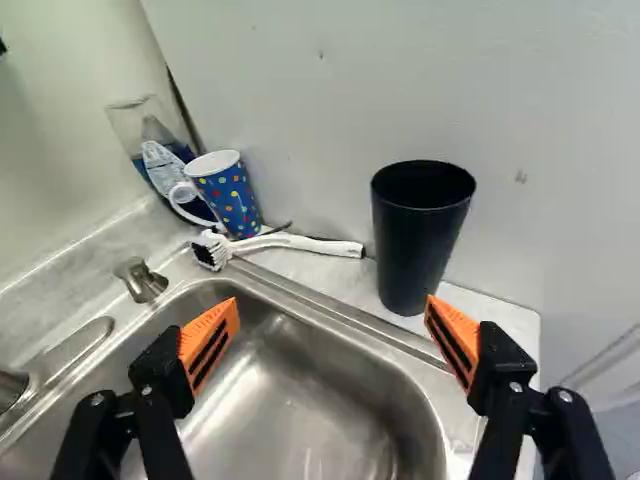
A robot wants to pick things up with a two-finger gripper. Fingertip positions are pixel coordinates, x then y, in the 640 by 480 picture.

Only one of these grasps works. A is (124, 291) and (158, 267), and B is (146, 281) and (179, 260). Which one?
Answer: A

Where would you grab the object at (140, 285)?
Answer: [[116, 285], [164, 273]]

